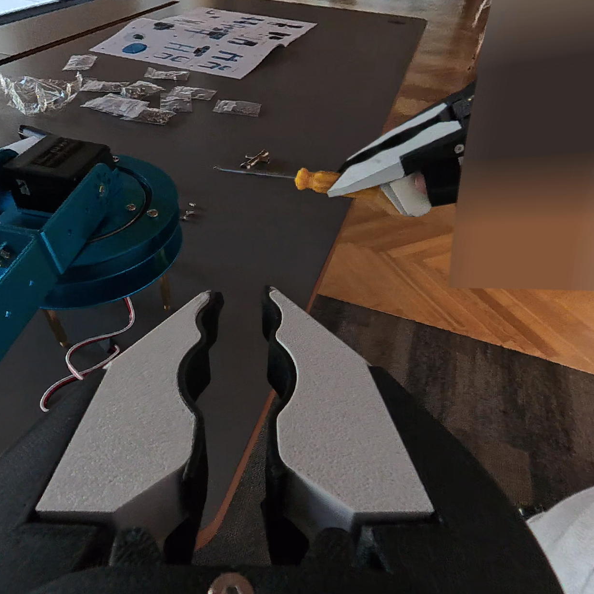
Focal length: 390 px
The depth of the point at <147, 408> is 0.078 meters.
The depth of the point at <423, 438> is 0.079 meters.
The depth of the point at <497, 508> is 0.067 meters.
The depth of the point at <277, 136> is 0.486 meters.
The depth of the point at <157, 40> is 0.706 meters.
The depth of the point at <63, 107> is 0.478 meters.
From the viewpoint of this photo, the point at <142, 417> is 0.076 meters away.
